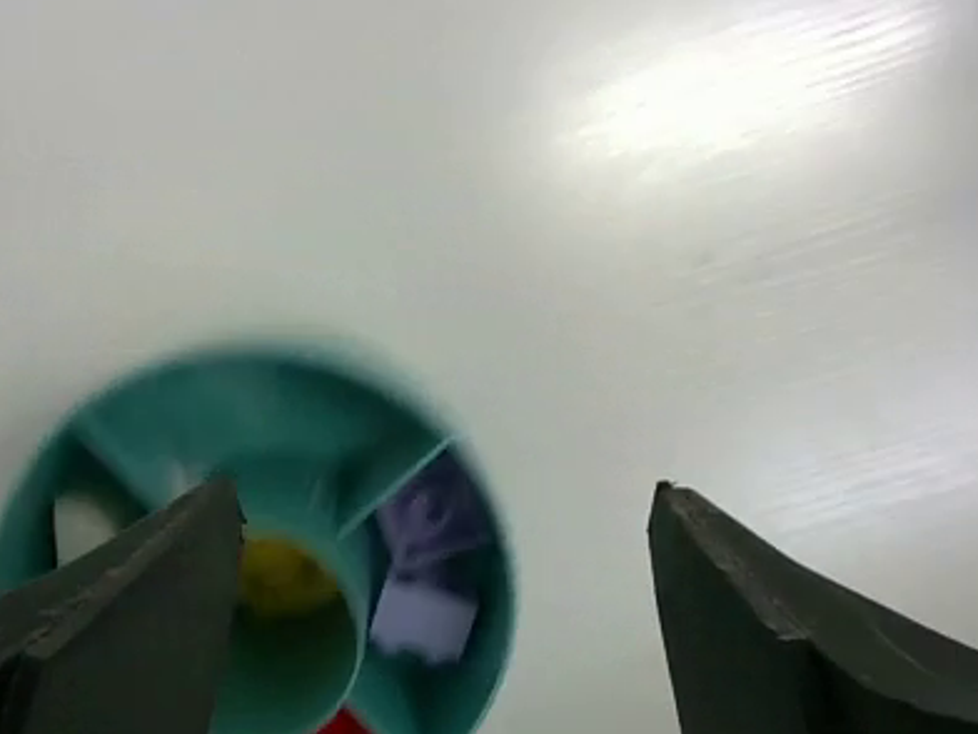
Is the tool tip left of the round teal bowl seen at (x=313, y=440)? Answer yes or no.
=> No
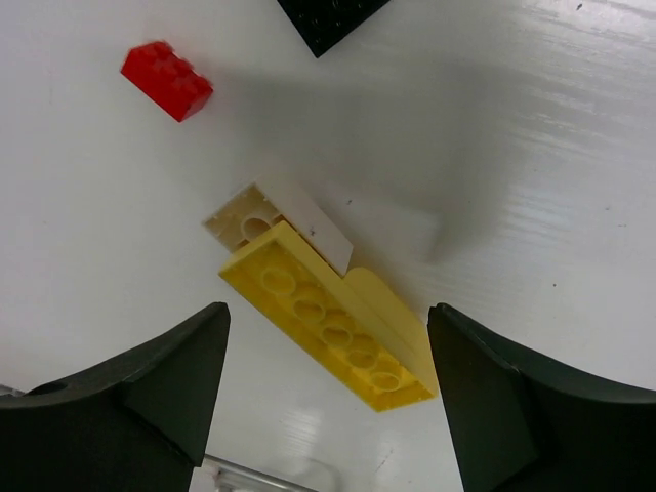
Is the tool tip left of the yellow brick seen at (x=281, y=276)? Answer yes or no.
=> No
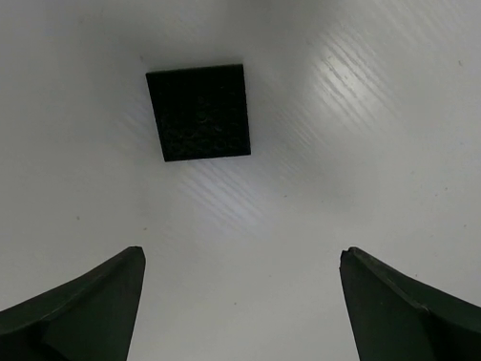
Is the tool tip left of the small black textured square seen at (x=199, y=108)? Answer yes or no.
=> No
